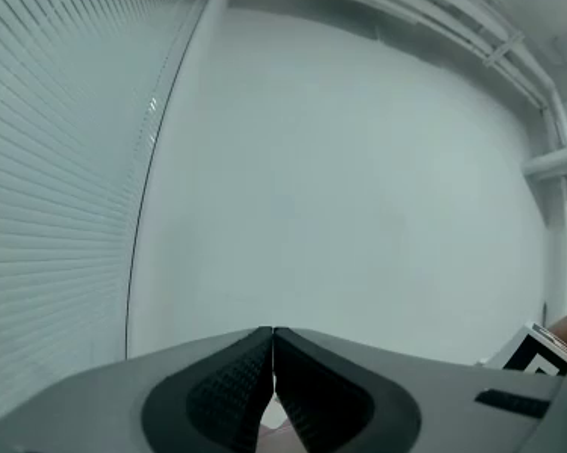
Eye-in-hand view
Input: Report the depth value at the point at (x=286, y=178). Measure in inches. Roughly is fine. Reply in plain English.
Output: The depth at the point at (x=286, y=178) is 42 inches.
Input: What's the distance from my viewpoint to the point at (x=316, y=20)? Measure in inches. Roughly is fine. Reply in plain English.
Output: The distance between the lens and the point at (x=316, y=20) is 48 inches.
Input: How far does the camera sit from the point at (x=387, y=275)? Measure in inches. Roughly is fine. Reply in plain English.
Output: The camera sees the point at (x=387, y=275) at a depth of 44 inches.
Input: Tell me the distance from the viewpoint to the point at (x=177, y=115). Measure in inches. Roughly is fine. Reply in plain English.
Output: The z-distance from the camera to the point at (x=177, y=115) is 34 inches.
Input: Which is nearer to the camera, would you say: the point at (x=244, y=237) or the point at (x=386, y=142)? Reply in plain English.
Output: The point at (x=244, y=237) and the point at (x=386, y=142) differ in depth, and the closer of them is the point at (x=244, y=237).
